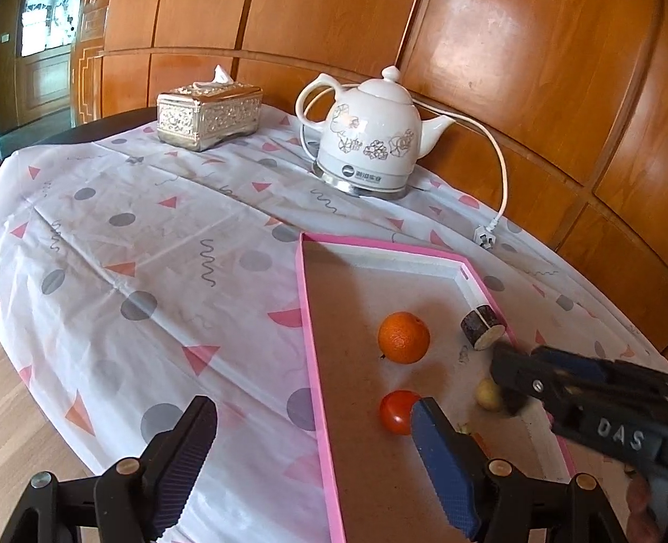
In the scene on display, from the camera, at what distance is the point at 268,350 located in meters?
0.216

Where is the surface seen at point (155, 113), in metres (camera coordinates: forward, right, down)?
(0.613, -0.403, -0.385)

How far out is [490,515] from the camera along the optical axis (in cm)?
4.7

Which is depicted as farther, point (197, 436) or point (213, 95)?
point (213, 95)

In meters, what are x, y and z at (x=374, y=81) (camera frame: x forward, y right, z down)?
(0.407, 0.061, -0.274)

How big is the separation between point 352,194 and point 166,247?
0.879ft

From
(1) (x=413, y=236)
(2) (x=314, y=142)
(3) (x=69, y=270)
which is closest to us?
(3) (x=69, y=270)

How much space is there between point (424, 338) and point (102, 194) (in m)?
0.393

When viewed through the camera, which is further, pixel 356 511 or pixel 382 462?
pixel 382 462

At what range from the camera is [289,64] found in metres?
0.574

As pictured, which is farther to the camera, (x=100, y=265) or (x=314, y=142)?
(x=314, y=142)

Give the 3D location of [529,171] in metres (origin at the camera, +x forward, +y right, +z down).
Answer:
(0.458, 0.328, -0.178)

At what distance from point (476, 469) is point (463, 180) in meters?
0.544

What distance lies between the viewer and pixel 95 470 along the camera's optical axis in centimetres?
13.8

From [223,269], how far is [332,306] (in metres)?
0.099

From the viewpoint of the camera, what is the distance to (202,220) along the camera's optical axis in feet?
1.053

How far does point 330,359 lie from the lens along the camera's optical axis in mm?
220

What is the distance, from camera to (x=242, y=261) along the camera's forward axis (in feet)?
0.934

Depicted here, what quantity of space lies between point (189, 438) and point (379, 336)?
0.548 ft

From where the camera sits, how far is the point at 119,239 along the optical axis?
0.871 feet

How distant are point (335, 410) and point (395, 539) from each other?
0.296 feet

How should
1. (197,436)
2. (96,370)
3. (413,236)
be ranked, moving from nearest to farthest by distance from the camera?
(197,436) < (96,370) < (413,236)

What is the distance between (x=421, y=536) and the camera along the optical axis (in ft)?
0.443
